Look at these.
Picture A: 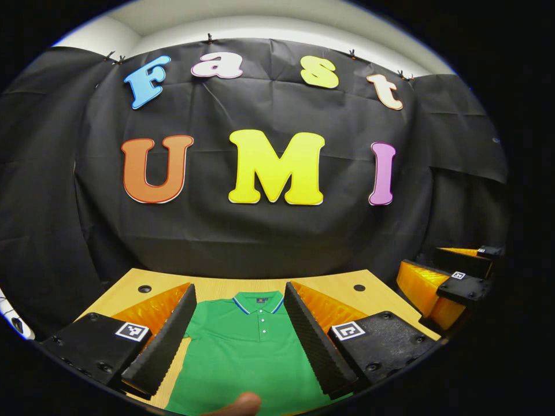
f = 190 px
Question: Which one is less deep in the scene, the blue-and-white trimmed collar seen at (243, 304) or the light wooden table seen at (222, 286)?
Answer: The blue-and-white trimmed collar.

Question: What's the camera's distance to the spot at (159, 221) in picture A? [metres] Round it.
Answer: About 0.58 m.

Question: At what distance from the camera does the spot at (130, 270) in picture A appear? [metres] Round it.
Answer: About 0.55 m.

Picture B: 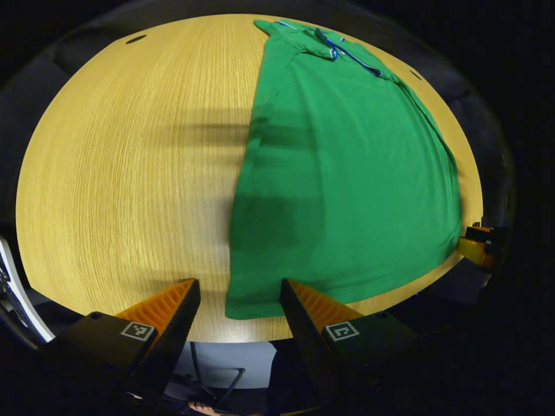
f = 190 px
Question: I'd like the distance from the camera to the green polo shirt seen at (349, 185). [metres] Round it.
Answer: About 0.17 m.

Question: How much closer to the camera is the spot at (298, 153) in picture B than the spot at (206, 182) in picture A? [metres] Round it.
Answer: 0.44 m.

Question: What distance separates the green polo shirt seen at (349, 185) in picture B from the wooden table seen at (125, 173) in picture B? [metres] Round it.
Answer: About 0.21 m.

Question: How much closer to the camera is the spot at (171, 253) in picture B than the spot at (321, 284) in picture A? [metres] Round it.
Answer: 0.49 m.

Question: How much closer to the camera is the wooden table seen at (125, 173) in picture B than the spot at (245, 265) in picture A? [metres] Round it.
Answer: 0.53 m.

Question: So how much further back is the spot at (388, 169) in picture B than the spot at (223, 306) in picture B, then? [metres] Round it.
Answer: About 0.05 m.

